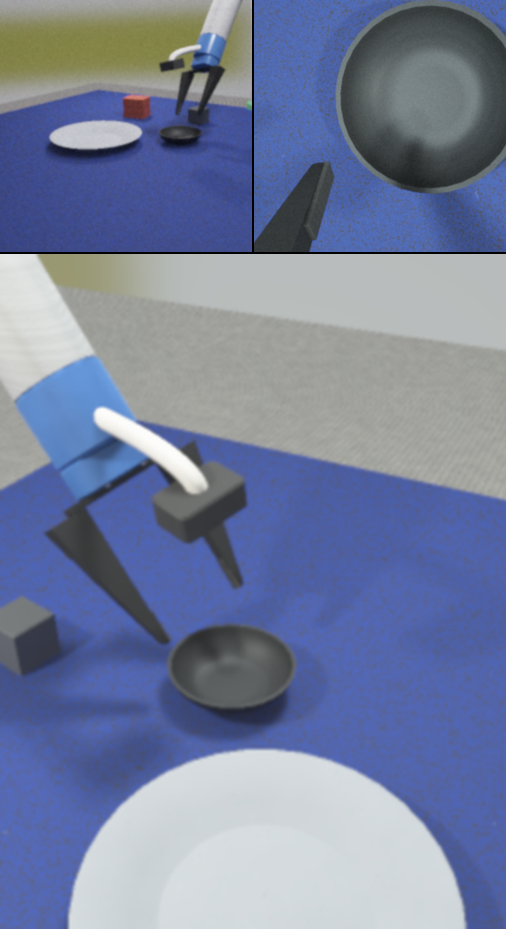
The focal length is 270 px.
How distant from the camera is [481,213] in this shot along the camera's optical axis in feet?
0.538

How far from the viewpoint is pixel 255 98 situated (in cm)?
21.5

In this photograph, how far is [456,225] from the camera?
6.72 inches

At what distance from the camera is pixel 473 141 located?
0.504 feet

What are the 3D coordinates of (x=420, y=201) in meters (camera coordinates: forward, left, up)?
(0.178, -0.028, -0.050)

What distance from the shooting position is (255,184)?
0.223 m

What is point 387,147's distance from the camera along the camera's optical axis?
6.68 inches

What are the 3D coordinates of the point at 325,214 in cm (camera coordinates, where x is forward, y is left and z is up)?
(20.4, 3.8, -6.4)

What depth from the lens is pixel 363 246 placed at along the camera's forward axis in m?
0.196

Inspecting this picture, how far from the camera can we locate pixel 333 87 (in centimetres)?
19.2

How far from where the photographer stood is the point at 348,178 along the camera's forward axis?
19.4cm
